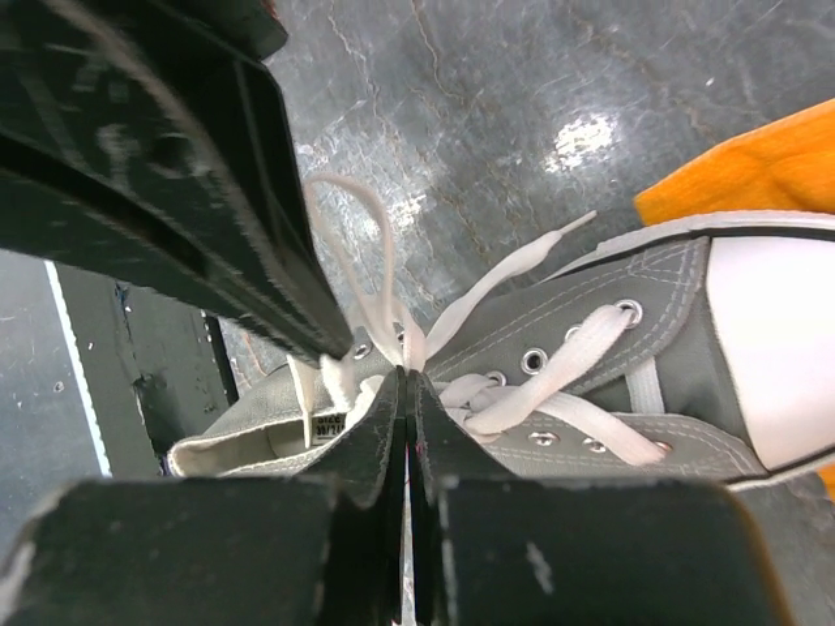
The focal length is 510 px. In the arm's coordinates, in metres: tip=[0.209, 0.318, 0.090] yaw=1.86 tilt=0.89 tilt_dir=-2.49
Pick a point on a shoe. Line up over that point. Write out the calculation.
Shoe: pixel (673, 355)
Spot straight below the gripper: (446, 369)
Gap right in the picture ~ 0.071 m
Gap up in the picture ~ 0.008 m
Picture right, in the arm's axes = (cos(yaw), sin(yaw)) = (cos(1.86), sin(1.86)) = (-0.285, 0.958)
Picture up, in the arm's axes = (-sin(yaw), cos(yaw)) = (-0.958, -0.285)
Move = gap right * picture right + gap up * picture up = 0.071 * (-0.285, 0.958) + 0.008 * (-0.958, -0.285) = (-0.028, 0.066) m
Target = tip + move = (0.209, 0.318) + (-0.028, 0.066) = (0.181, 0.384) m
Length of the move = sqrt((-0.028)**2 + 0.066**2) = 0.072 m
Lined up to begin with (within 0.02 m)? 0.072 >= 0.02, so no
